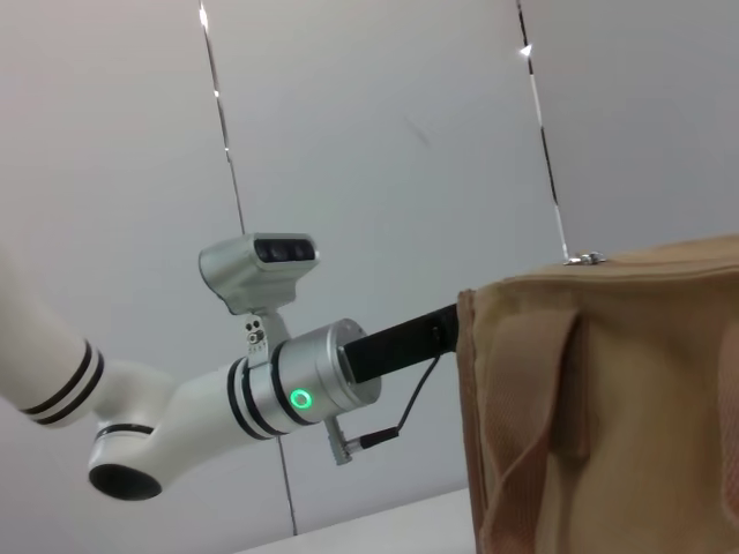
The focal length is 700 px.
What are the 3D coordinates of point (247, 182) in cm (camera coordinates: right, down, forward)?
(-14.9, -11.0, 80.2)

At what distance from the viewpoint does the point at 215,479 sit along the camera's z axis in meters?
0.751

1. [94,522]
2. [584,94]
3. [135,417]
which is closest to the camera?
[135,417]

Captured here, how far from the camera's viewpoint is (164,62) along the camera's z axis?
2.582ft

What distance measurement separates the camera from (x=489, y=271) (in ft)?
2.890

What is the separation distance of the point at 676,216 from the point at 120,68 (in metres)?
0.621

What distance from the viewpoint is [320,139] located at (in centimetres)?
83.3

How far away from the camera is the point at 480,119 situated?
35.35 inches

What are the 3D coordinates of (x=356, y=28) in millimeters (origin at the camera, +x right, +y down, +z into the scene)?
(-26, -307, 861)

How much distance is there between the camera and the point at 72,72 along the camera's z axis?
0.756 meters

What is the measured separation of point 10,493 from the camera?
68.9 centimetres

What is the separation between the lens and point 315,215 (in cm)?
82.2

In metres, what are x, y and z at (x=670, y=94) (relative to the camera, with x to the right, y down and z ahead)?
(0.304, -0.192, 0.733)

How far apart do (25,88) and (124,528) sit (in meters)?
0.468

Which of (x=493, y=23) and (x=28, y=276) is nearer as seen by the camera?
(x=28, y=276)

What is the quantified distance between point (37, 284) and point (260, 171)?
0.264m

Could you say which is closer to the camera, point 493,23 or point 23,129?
point 23,129

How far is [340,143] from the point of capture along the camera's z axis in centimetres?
84.0

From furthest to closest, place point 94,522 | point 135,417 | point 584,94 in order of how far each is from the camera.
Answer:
point 584,94
point 94,522
point 135,417

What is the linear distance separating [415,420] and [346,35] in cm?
47.4

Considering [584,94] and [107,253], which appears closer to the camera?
[107,253]

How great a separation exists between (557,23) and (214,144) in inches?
17.63

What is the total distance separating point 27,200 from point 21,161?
42 mm
